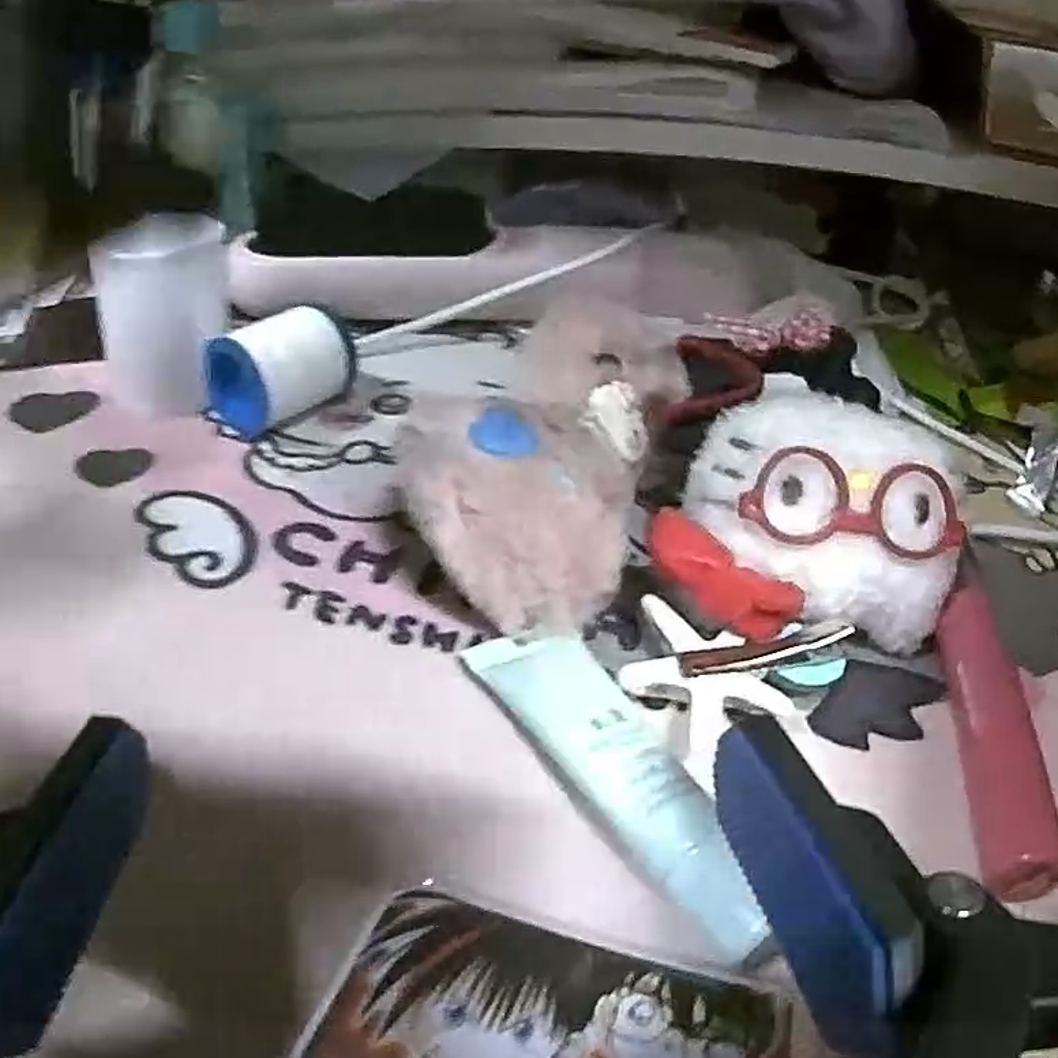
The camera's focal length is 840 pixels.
Panning a tight window horizontally from the blue-capped roll toward the pink tube at (1004, 734): is that a pan to the left or right?

right

Looking at the front of a transparency of this image, is the blue-capped roll on the left or right of the white hair clip?

left

Does the blue-capped roll fail to be nearer the camera than the pale blue tube at (622, 775)?

yes

After spinning the image a full circle, would the white hair clip lie left or right of centre?

right

Suppose the pink tube at (1004, 734) is pushed on its right side, camera view. Does it slide toward the pale blue tube at (622, 775)?

yes

